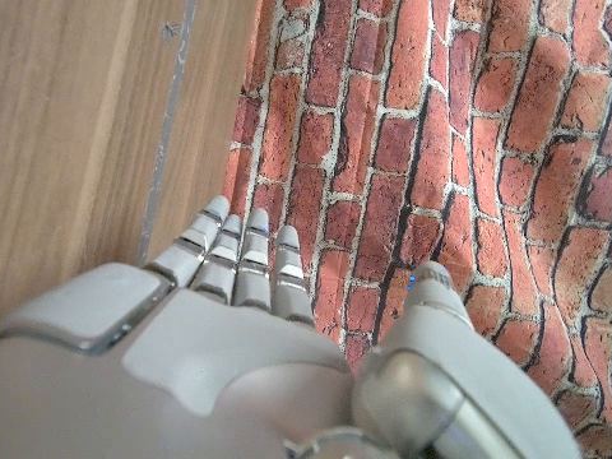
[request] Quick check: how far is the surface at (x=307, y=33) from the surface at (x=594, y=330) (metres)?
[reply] 0.758 metres
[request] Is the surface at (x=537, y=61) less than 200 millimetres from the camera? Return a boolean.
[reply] False
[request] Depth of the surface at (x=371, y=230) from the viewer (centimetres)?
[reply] 52.8 centimetres
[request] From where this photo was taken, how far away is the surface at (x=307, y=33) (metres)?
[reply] 0.521 metres
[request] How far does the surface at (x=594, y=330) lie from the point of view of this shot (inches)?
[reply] 23.9 inches
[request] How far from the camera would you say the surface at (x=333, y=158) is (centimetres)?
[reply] 52.0 centimetres
